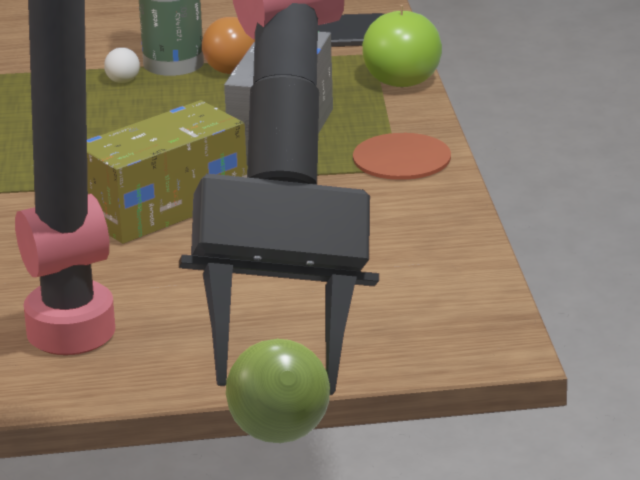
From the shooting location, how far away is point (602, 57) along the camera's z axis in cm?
417.7

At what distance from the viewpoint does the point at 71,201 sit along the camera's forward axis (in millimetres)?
1708

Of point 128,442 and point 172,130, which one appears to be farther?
point 172,130

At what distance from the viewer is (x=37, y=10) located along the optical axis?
5.265ft

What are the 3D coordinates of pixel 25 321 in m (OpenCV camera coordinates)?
(-0.234, 0.065, 1.776)

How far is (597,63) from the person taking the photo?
4.153 meters

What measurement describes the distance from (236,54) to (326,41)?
0.133m

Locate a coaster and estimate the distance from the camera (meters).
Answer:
(401, 156), 2.048 meters

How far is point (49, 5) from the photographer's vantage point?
5.243ft

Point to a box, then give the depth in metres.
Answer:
(161, 166), 1.918 metres

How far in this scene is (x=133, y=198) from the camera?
6.270 ft

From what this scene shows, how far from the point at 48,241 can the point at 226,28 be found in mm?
538

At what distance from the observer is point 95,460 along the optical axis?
3.037 meters

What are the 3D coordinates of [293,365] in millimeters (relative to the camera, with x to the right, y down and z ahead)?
(-16, 77, 1364)

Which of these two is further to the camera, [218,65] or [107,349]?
[218,65]

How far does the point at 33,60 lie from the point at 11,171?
429 mm

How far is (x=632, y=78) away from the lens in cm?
408.9

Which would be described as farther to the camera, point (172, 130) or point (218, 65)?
point (218, 65)

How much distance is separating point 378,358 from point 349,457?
129.4 cm
